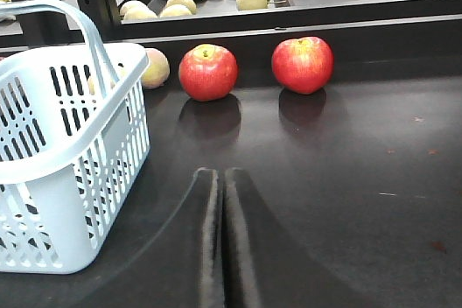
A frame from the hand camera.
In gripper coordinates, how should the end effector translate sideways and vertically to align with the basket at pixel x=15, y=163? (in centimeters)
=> You'd move 15.6 cm to the left and 10.0 cm down.
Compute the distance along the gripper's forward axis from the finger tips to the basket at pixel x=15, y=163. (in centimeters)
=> Approximately 19.7 cm.
